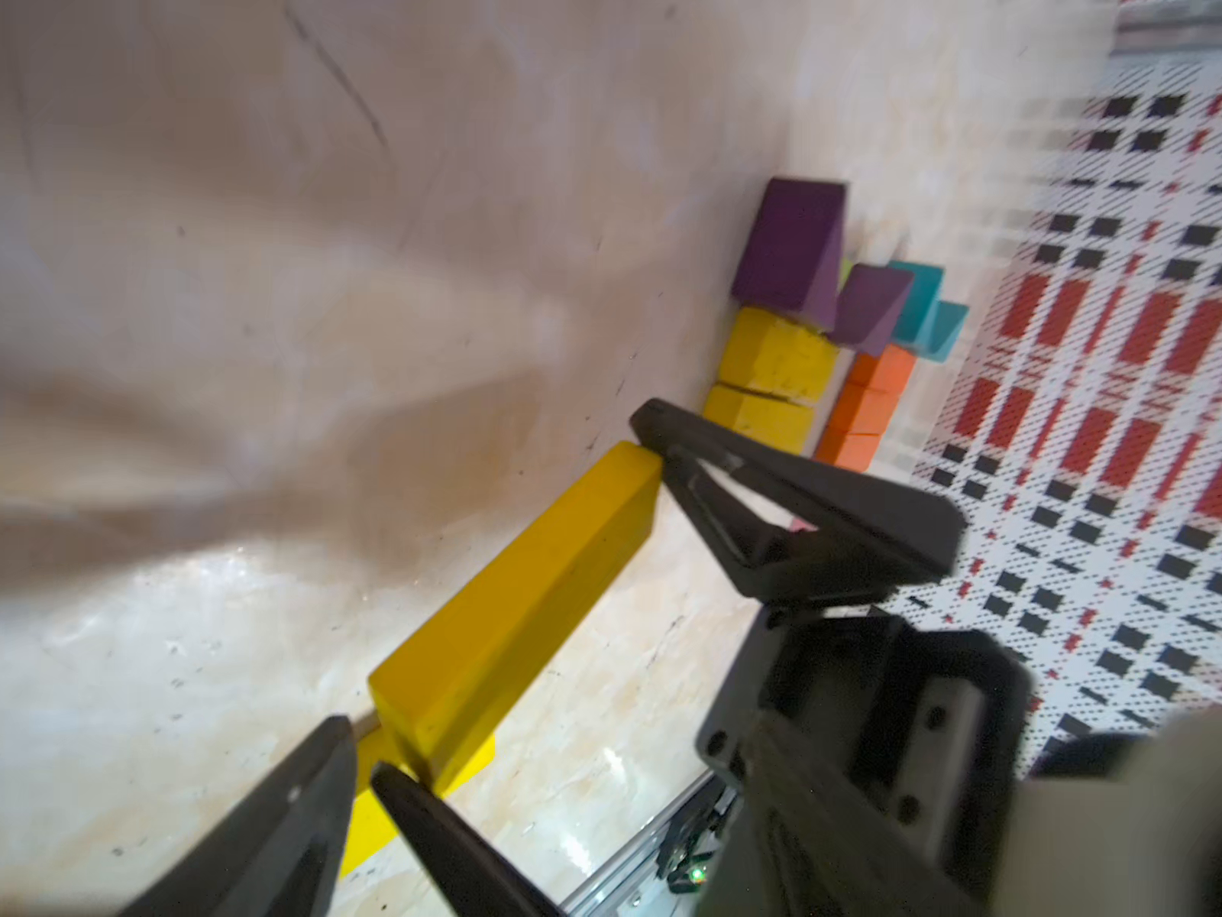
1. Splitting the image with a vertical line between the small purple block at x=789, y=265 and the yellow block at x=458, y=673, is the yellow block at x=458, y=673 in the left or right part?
Left.
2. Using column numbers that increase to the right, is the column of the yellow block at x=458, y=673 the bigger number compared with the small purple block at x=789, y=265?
No.
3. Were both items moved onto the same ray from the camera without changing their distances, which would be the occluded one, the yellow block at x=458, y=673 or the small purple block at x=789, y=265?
The small purple block.
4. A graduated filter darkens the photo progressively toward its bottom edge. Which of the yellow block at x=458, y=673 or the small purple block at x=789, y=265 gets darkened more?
The yellow block.
